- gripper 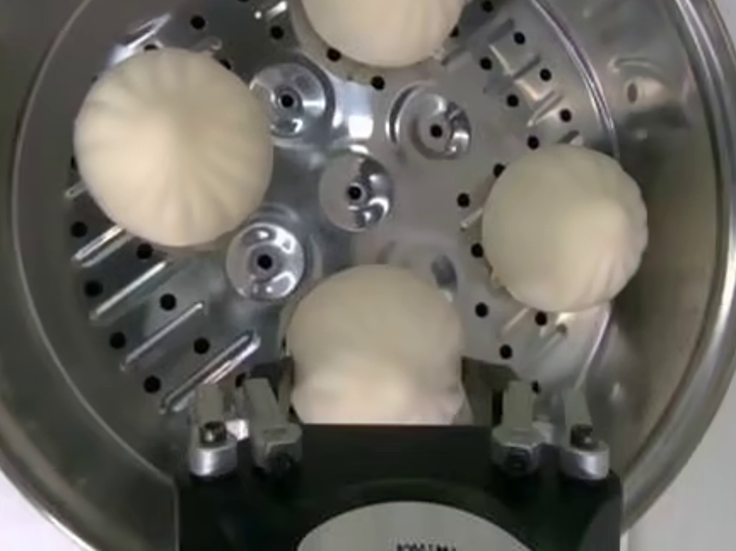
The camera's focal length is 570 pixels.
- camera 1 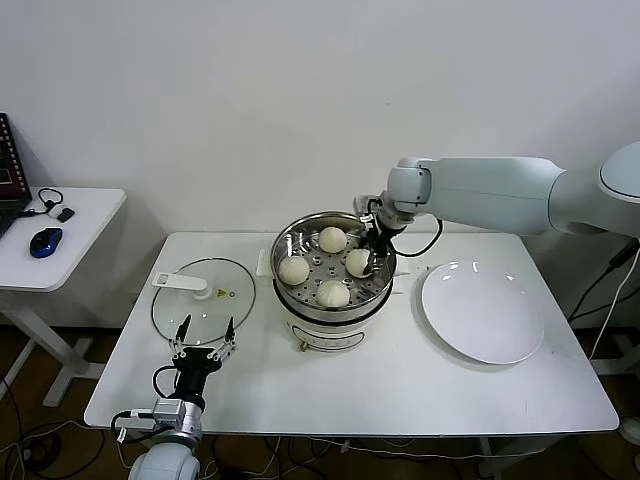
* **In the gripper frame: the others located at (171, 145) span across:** 0.073 m.
